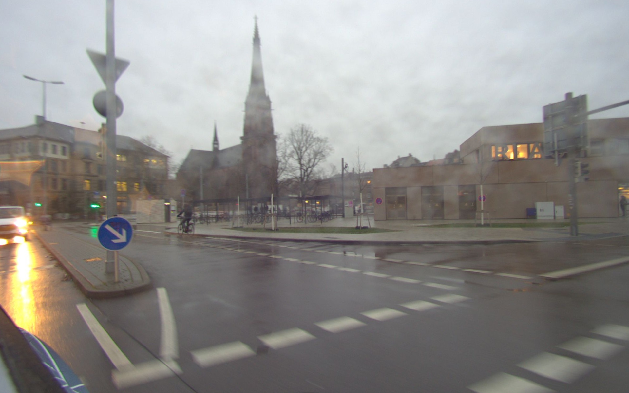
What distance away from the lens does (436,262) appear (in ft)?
91.0

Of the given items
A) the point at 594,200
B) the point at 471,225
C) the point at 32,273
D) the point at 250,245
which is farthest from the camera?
the point at 594,200

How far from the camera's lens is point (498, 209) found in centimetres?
2658

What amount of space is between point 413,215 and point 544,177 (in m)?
10.4

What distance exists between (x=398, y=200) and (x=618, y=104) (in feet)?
55.3

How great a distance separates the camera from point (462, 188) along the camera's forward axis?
90.7ft

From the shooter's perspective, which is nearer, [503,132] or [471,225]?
[471,225]

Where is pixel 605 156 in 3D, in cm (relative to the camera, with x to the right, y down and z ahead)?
(2272, -291, 2509)

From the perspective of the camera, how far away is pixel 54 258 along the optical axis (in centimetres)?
984

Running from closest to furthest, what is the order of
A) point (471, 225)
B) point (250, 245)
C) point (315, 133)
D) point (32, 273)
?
point (32, 273), point (250, 245), point (471, 225), point (315, 133)

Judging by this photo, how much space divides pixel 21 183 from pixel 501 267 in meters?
91.0

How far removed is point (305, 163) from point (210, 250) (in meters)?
64.0

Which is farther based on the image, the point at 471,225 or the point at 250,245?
the point at 471,225

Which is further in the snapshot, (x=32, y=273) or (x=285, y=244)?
(x=285, y=244)

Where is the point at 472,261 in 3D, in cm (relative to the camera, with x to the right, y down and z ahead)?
(1331, 525, 2673)

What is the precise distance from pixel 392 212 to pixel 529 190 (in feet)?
35.4

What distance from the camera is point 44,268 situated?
8.31 metres

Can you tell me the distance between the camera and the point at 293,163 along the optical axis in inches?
2976

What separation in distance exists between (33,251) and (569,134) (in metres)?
22.8

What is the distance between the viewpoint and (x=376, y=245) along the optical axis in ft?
41.8

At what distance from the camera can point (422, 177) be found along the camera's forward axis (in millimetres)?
28040

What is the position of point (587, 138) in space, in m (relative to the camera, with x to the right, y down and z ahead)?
(12.05, -2.42, 14.19)

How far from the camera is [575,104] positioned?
14.4 meters
